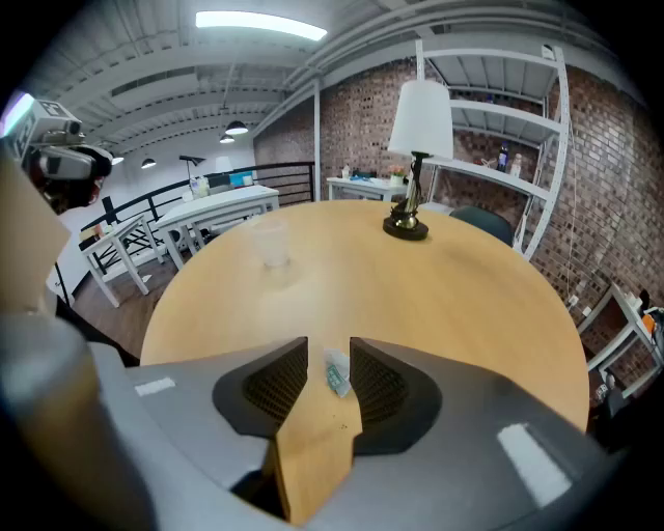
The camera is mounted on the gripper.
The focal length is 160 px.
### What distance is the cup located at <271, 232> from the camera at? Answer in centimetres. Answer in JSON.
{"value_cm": 24.6}

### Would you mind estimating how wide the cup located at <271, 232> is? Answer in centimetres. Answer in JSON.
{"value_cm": 6.0}

